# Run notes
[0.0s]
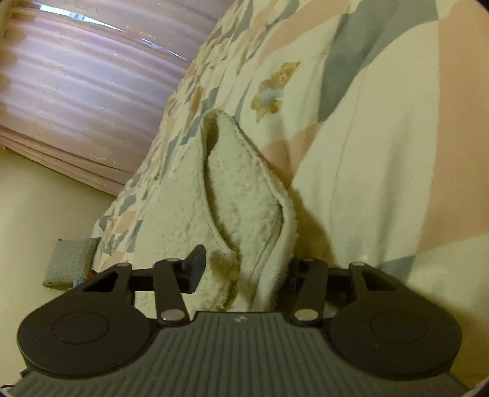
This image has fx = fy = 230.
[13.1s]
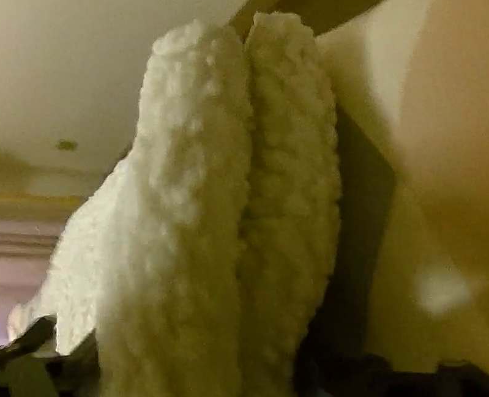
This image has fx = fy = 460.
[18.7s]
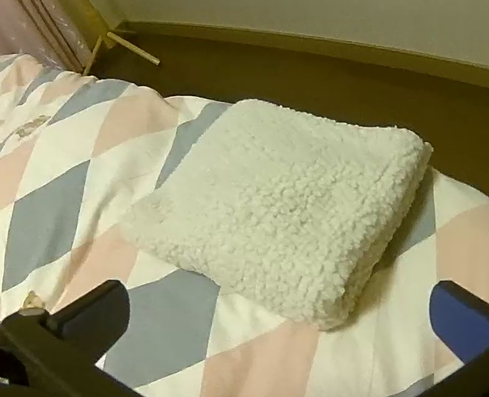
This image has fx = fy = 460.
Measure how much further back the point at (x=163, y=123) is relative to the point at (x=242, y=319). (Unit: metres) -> 0.220 meters
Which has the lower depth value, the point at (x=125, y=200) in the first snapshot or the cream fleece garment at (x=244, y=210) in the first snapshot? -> The cream fleece garment at (x=244, y=210) in the first snapshot
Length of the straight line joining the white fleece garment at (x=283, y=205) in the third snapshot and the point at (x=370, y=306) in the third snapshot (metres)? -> 0.123 meters
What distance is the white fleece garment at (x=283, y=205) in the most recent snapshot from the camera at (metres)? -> 0.421 meters
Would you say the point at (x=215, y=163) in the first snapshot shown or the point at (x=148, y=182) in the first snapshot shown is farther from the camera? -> The point at (x=148, y=182) in the first snapshot shown
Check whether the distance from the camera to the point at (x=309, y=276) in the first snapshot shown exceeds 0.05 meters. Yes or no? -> Yes
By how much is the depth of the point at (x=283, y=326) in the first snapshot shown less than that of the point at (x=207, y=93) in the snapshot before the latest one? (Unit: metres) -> 0.056 meters
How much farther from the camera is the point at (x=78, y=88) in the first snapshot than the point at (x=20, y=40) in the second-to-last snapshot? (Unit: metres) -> 0.214 meters
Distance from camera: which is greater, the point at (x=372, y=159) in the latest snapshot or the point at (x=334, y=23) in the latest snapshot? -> The point at (x=334, y=23) in the latest snapshot
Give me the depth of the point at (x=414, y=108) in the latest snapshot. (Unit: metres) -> 1.321 meters
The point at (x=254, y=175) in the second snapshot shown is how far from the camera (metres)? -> 0.116 meters
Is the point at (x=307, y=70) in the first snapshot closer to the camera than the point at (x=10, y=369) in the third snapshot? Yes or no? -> No
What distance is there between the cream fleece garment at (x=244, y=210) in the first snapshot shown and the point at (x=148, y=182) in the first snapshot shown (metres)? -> 0.853 meters
